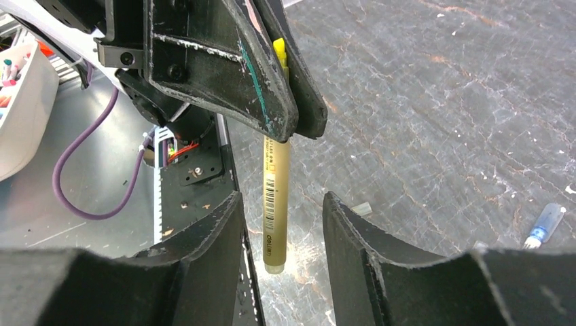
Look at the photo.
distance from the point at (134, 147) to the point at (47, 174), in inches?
7.1
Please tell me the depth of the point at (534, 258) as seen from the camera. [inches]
1.3
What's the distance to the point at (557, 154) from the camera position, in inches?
12.6
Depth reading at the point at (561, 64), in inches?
14.5
